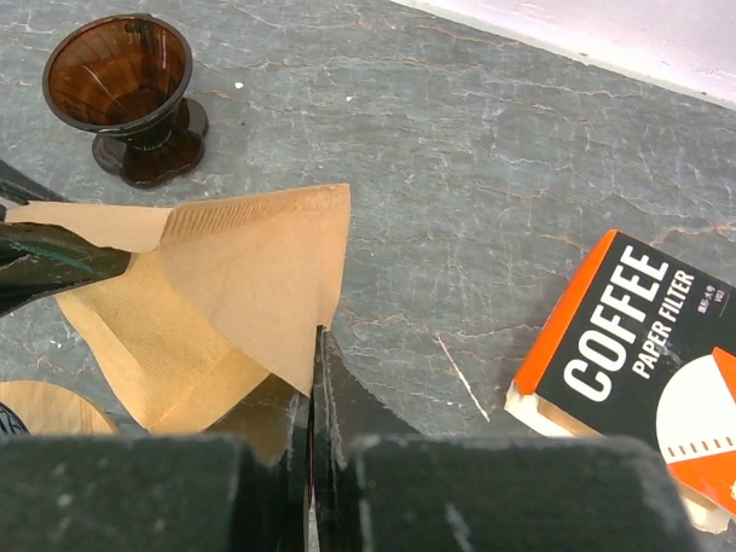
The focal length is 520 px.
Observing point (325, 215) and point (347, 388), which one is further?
point (325, 215)

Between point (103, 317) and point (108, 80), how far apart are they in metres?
0.30

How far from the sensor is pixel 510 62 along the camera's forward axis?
0.48 metres

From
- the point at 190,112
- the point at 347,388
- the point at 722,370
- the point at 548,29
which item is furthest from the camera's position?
the point at 548,29

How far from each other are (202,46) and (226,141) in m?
0.11

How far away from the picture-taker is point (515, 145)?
445 millimetres

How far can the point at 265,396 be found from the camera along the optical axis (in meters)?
0.10

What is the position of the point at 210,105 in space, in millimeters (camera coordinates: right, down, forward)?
(-137, -148, 444)

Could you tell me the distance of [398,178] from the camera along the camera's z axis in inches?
16.78

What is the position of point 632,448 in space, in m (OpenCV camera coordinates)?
(0.017, 0.012, 0.036)

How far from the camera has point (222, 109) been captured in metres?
0.44

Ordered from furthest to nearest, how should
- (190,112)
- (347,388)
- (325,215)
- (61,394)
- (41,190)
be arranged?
(190,112) → (61,394) → (325,215) → (41,190) → (347,388)

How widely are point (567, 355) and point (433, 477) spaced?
0.31m

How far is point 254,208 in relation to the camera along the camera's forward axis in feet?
0.44

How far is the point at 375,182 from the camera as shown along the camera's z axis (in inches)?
16.68

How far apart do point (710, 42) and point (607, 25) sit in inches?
3.13

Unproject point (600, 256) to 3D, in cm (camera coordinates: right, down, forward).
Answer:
(14.9, -1.2, 35.2)

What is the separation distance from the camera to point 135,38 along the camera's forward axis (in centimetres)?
38.2

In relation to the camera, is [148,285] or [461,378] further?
[461,378]

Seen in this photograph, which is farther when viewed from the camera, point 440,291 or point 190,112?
point 190,112

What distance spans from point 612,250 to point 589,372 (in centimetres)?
8.5

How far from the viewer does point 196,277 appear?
11.8 cm

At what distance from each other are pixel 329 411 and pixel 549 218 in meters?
0.37
